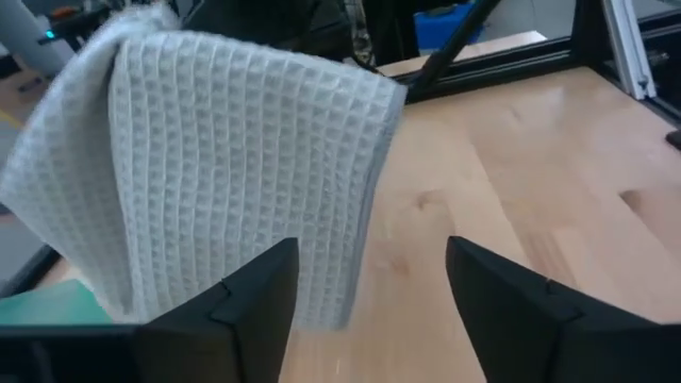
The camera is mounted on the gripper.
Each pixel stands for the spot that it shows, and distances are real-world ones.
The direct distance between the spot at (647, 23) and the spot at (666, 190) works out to 30.0 cm.
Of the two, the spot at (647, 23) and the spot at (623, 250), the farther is the spot at (647, 23).
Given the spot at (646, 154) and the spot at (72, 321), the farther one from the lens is the spot at (646, 154).
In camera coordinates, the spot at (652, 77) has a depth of 40.8 cm.
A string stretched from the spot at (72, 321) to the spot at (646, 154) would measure 52.4 cm.
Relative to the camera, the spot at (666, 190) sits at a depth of 28.6 cm.
